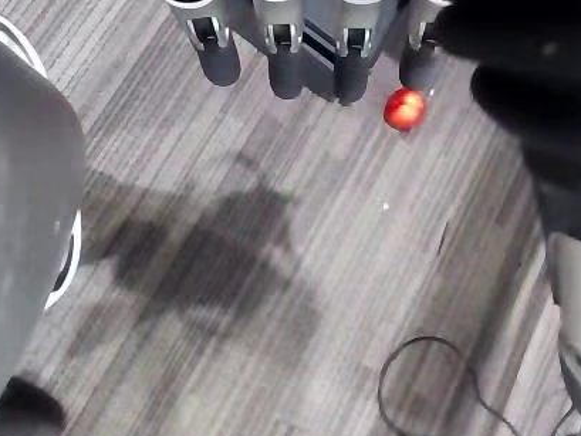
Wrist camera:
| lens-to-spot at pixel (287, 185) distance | 25 inches |
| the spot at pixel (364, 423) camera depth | 26 inches |
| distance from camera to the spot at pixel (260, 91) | 24 inches |
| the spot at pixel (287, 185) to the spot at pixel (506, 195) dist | 15 inches |
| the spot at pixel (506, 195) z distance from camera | 27 inches |
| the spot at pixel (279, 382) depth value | 25 inches |
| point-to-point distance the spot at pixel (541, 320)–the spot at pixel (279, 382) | 18 inches |
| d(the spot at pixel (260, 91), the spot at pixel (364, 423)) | 20 inches |
